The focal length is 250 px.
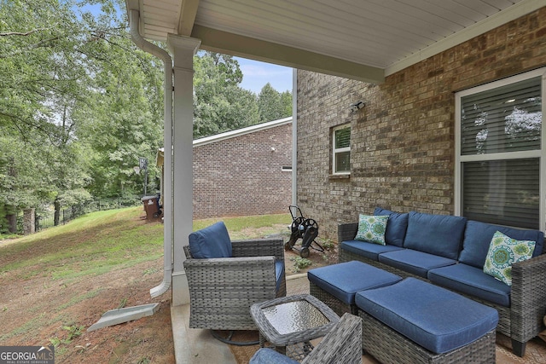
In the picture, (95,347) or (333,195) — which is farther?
(333,195)

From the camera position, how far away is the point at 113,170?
12938 mm

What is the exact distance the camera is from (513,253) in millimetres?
2115

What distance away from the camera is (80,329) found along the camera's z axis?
2373mm

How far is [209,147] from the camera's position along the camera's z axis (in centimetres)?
947

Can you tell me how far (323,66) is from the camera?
11.8 ft

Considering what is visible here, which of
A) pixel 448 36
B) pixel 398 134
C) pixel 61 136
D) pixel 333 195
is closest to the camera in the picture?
pixel 448 36

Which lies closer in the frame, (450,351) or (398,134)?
(450,351)

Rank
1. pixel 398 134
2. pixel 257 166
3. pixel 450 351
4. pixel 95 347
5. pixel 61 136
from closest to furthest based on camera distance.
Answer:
pixel 450 351, pixel 95 347, pixel 398 134, pixel 61 136, pixel 257 166

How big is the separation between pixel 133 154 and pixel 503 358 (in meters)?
14.5

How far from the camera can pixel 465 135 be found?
123 inches

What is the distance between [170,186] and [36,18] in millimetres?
5739

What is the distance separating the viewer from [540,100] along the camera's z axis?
2514 mm

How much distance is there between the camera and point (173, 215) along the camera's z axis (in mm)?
2748

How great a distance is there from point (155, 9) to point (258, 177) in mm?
7924

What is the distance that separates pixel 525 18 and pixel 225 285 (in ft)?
12.5

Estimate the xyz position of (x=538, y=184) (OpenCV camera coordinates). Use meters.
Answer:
(2.63, 0.03, 2.52)

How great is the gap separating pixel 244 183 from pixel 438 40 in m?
7.67

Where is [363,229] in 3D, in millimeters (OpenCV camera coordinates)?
(1279, 673, 3586)

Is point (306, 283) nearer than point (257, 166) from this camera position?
Yes

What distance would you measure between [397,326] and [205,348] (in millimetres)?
1387

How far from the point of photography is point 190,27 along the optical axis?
2592mm

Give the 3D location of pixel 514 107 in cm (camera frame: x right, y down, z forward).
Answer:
(258, -79, 273)
